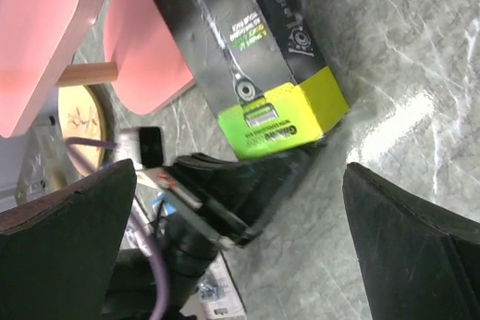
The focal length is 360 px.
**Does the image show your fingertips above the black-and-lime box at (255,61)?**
No.

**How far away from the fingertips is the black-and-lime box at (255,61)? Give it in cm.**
14.5 centimetres.

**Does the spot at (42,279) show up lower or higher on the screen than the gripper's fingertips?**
Lower.

